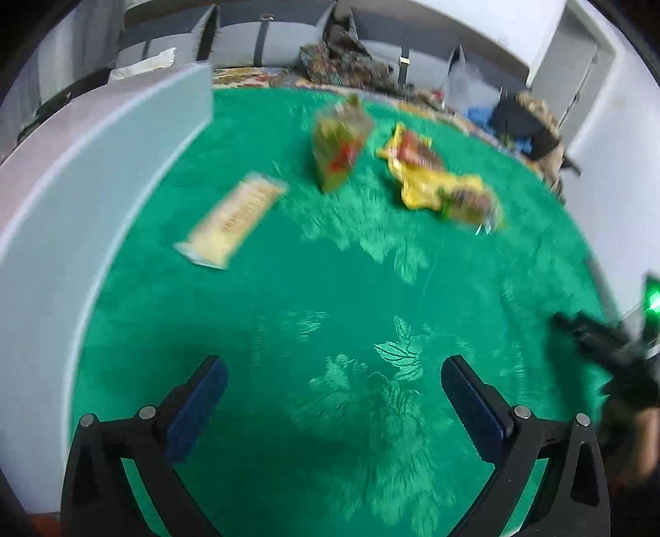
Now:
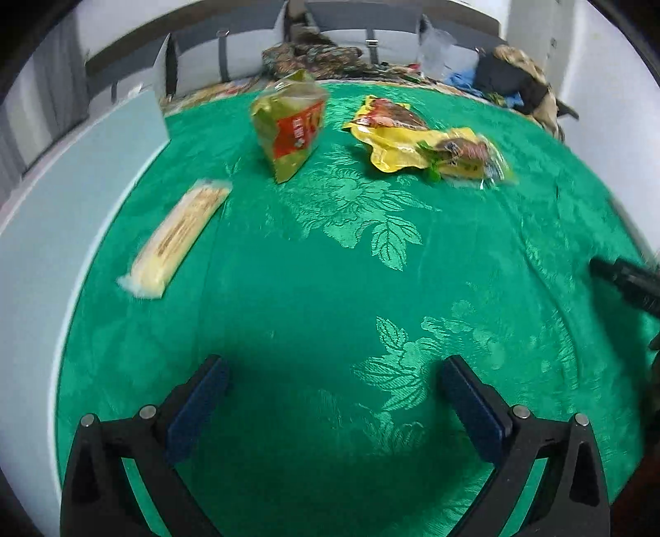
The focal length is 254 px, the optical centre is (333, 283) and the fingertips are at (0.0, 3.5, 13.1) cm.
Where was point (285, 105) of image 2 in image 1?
[348, 132]
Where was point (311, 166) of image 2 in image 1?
[349, 184]
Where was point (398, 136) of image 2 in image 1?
[423, 176]
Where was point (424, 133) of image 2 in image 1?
[442, 176]
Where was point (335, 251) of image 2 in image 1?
[366, 262]
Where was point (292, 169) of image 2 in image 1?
[336, 184]
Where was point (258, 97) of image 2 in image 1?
[321, 113]
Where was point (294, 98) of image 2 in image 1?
[353, 125]
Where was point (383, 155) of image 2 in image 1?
[409, 191]
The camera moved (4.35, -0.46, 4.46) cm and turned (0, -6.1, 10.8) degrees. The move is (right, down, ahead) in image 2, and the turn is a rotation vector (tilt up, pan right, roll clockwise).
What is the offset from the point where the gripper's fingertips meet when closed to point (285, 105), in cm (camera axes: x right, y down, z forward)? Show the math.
Same point in image 1: (348, 132)
Lens distortion: too large to triangulate
Depth by eye ≈ 15.1 cm
Right of the camera ≈ -3.5 cm
Down from the camera ≈ -13.1 cm
Offset = (right, down, depth) − fingertips = (-3.5, -13.1, 15.1) − (0.0, 3.5, 13.1) = (-3.5, -16.6, 2.0) cm
Between the fingers? no
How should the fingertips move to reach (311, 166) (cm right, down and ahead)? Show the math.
Same point in image 1: (349, 184)
Lens distortion: small
With the camera's turn undone = (349, 184) rotated by (0, 6.1, -10.8) degrees = (357, 179)
Shift in x = 357 − 311 = 46 px
Pixels from centre = 357 − 333 = 24 px
Depth = (focal length × move right − pixels from centre × move ahead) ÷ shift = (254 × 4.35 − 24 × 4.46) ÷ 46 = (1104.9 − 107.04) ÷ 46 = 997.86 ÷ 46 = 21.7 cm
Right of the camera ≈ -2.0 cm
Down from the camera ≈ -10.8 cm
Offset = (right, down, depth) − fingertips = (-2.0, -10.8, 21.7) − (0.0, 3.5, 13.1) = (-2.0, -14.3, 8.6) cm
Between the fingers? no
